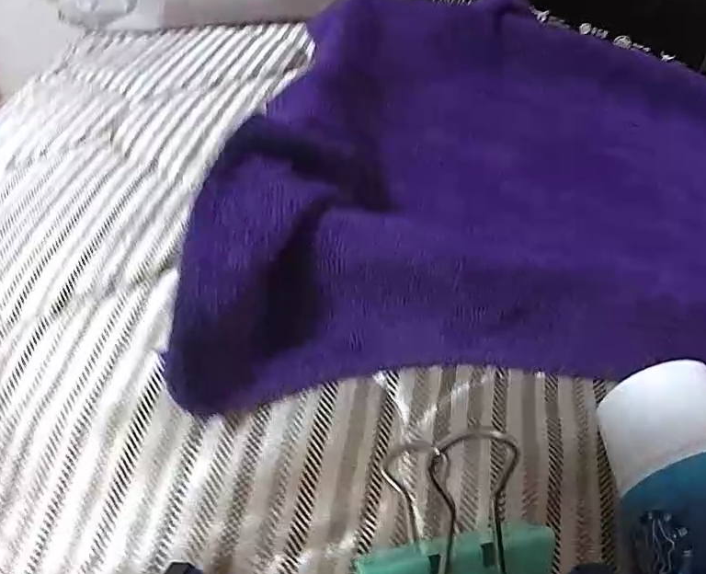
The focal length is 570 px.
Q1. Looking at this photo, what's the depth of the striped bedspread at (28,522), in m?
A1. about 0.117 m

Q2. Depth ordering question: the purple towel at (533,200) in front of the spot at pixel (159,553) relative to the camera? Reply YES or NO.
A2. NO

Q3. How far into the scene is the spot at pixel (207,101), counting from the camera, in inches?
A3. about 10.2 in

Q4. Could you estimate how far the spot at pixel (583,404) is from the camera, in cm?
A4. about 15.0 cm

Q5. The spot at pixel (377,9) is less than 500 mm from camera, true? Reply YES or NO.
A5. YES

